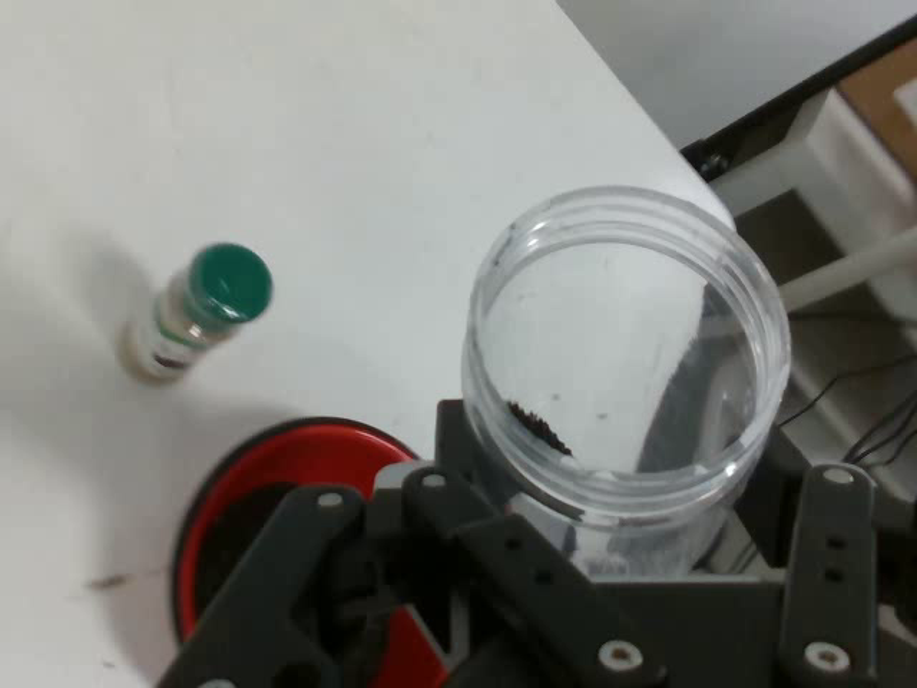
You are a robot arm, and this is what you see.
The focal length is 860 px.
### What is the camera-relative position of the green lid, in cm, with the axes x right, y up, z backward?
[-9.8, 2.5, -37.5]

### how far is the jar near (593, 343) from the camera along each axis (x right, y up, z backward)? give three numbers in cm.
[2.9, 0.0, -18.7]

